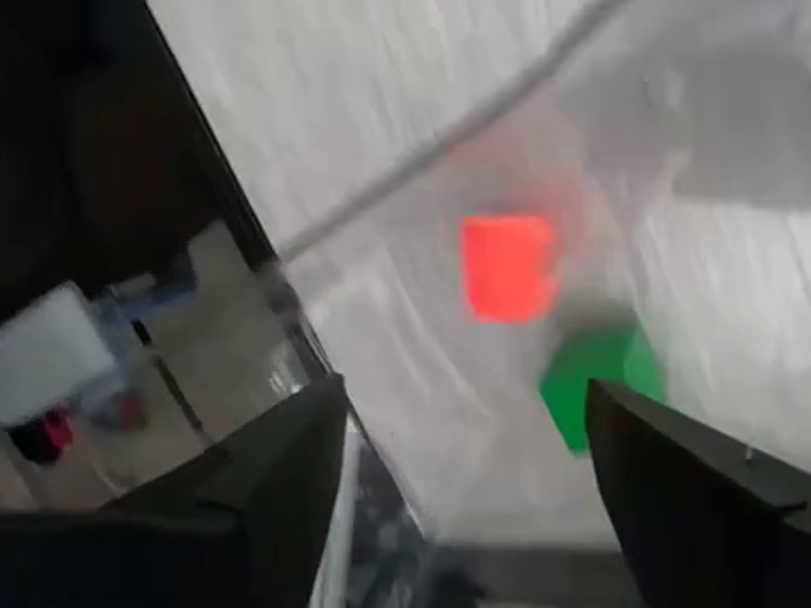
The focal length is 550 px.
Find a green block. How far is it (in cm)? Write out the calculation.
Location: (607, 355)
Edges: (549, 409), (653, 353)
Size in pixels = sqrt((653 - 549)^2 + (409 - 353)^2) = 118 px
Real size ≈ 4.3 cm
Depth = focal length * real size / size in pixels = 550 * 4.3 / 118 = 20.0 cm
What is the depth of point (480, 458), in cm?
26.1
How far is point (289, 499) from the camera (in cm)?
7.2
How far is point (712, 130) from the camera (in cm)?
16.2
